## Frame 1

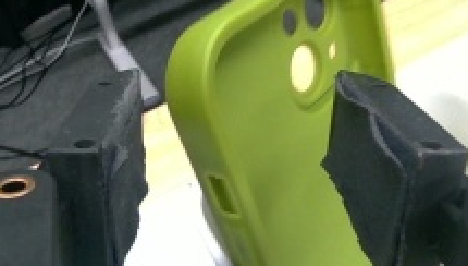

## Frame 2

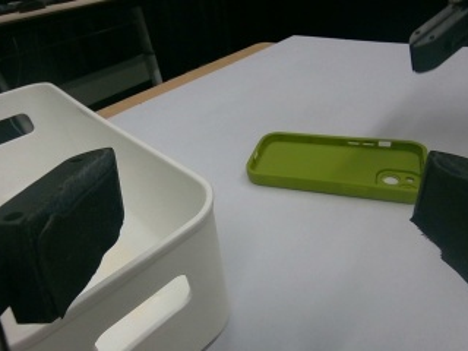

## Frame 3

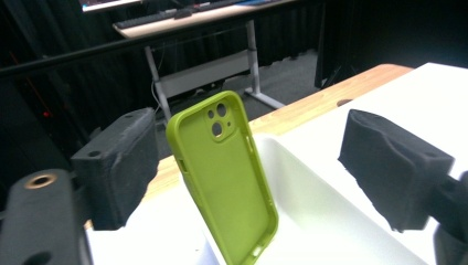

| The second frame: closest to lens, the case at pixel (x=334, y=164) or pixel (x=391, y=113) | The case at pixel (x=334, y=164) |
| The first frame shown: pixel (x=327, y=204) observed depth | 0.139 metres |
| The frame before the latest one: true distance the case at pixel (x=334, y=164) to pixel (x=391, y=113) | 0.131 metres |
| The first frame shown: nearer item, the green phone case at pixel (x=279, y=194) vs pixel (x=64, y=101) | The green phone case at pixel (x=279, y=194) |
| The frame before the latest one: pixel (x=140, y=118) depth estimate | 0.452 metres |
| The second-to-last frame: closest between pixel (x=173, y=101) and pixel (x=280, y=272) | Pixel (x=280, y=272) |
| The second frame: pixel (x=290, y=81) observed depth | 0.490 metres |
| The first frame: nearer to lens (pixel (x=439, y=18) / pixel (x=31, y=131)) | Pixel (x=439, y=18) |
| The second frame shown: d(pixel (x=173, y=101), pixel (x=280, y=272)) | 0.347 metres |
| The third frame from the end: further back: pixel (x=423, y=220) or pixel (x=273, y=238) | Pixel (x=273, y=238) |
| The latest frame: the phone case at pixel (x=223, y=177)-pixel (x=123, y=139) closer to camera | Pixel (x=123, y=139) |
